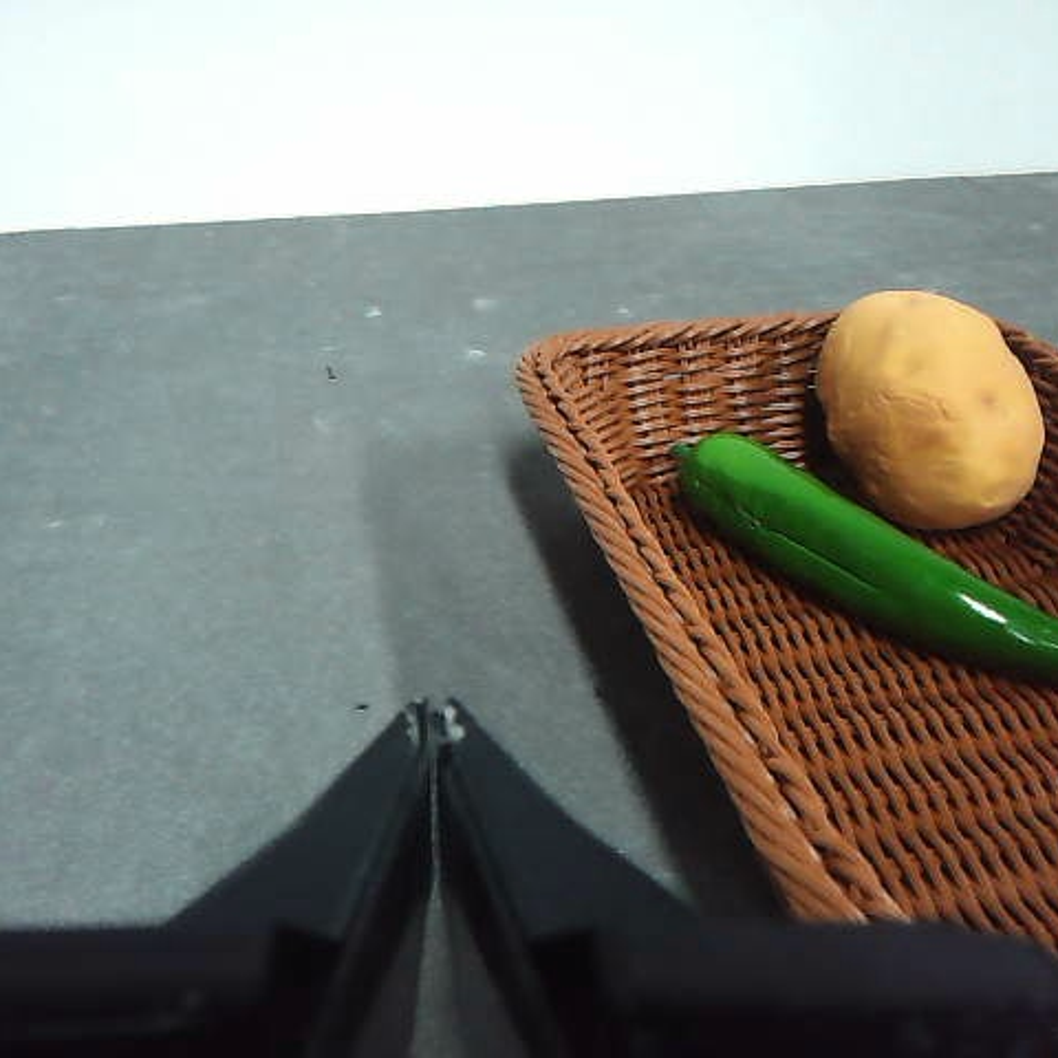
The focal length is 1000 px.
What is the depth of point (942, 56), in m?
0.737
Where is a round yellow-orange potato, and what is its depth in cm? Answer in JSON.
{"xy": [929, 397], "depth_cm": 33.1}
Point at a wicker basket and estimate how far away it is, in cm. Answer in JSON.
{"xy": [909, 783], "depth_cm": 26.1}
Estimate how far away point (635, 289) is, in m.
0.600
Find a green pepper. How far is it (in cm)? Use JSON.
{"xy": [829, 545], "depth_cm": 31.3}
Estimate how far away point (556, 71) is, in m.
0.707
